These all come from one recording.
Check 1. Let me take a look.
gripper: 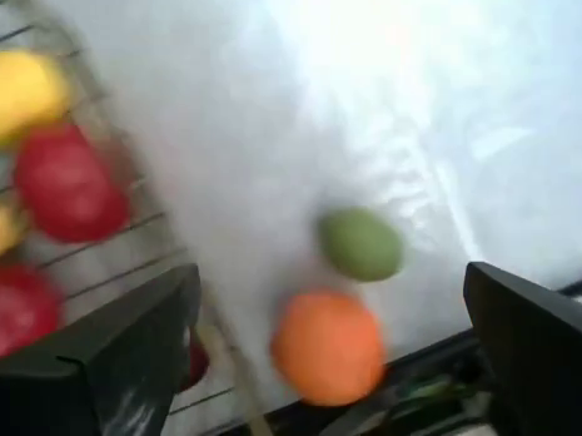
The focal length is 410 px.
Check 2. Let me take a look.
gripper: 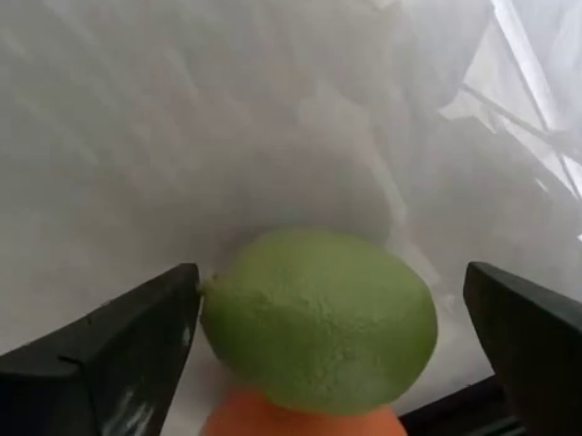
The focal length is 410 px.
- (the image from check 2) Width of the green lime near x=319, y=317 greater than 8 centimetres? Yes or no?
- no
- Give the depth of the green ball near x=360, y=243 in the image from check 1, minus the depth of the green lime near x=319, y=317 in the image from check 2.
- 17 centimetres
